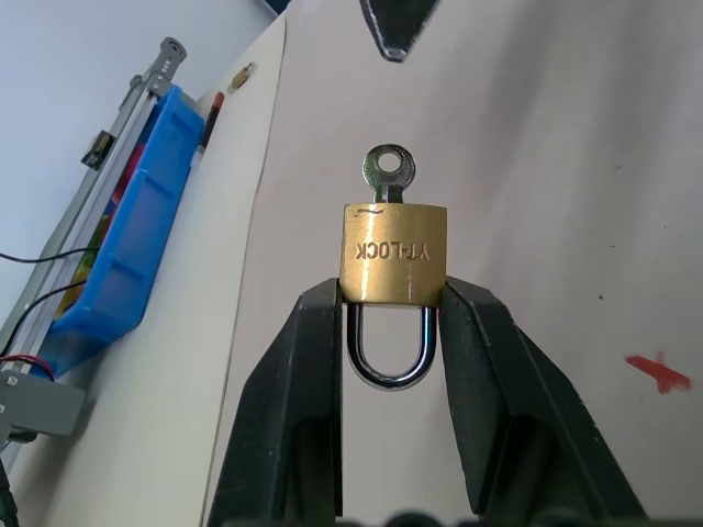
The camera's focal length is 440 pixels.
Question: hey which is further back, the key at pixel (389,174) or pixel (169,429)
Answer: Pixel (169,429)

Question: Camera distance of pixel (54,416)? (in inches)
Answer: 14.6in

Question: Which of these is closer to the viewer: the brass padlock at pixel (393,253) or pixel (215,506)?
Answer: Pixel (215,506)

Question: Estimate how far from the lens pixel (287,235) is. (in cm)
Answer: 30.2cm

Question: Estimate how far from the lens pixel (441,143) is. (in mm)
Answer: 229mm

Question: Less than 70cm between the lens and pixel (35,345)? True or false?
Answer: True

